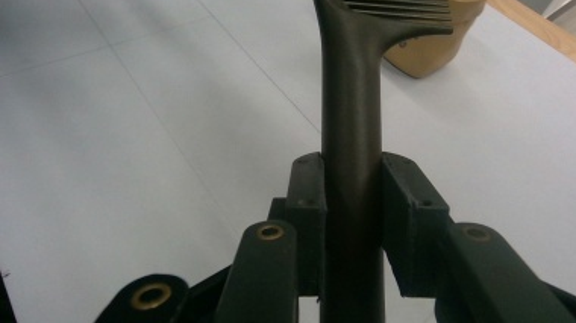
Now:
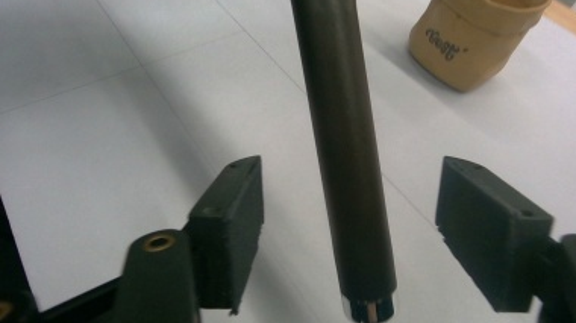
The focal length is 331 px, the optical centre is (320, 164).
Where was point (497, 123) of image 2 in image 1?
[447, 107]
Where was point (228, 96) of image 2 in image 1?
[193, 76]
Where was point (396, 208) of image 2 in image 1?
hidden
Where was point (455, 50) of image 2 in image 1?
[407, 37]
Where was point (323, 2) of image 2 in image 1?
moved
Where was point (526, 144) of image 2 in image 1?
[472, 126]
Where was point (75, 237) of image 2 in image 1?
[37, 200]
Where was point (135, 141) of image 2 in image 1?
[100, 115]
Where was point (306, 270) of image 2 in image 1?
hidden
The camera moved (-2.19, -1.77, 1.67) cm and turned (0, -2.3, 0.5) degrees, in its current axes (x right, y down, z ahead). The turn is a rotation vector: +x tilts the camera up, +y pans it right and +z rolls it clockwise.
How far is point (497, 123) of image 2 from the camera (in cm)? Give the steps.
Same point in image 1: (447, 107)
Lens distortion: small
With the camera's turn undone = (447, 107) rotated by (0, 2.3, -0.5) degrees = (462, 105)
Disparity in x = 462 - 497 = -35 px
Pixels from centre = 462 - 320 = 142 px
Depth = (focal length * move right - pixels from centre * move ahead) / disparity = (331 * (-2.19) - 142 * 1.67) / (-35) = (-724.89 - 237.14) / (-35) = -962.03 / (-35) = 27.5 cm
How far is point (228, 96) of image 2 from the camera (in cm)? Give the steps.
Same point in image 1: (193, 76)
Lens distortion: small
With the camera's turn undone = (193, 76) rotated by (0, 2.3, -0.5) degrees = (207, 78)
Disparity in x = 207 - 228 = -21 px
Pixels from centre = 207 - 320 = -113 px
Depth = (focal length * move right - pixels from centre * move ahead) / disparity = (331 * (-2.19) - (-113) * 1.67) / (-21) = (-724.89 - (-188.71)) / (-21) = -536.18 / (-21) = 25.5 cm
